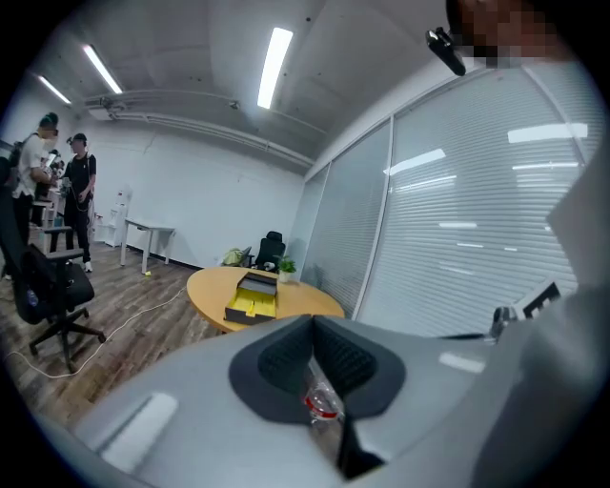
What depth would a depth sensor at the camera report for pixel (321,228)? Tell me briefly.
Close to 5.7 ft.
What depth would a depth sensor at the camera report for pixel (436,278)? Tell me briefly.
Close to 1.7 ft.
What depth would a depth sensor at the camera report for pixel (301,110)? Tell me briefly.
Close to 7.5 ft.
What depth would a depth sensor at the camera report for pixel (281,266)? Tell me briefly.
Close to 4.0 ft.
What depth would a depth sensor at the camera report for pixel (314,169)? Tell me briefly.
Close to 8.8 ft.
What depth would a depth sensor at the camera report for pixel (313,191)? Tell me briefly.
Close to 7.9 ft.
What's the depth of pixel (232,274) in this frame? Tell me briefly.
3.3 ft from the camera.
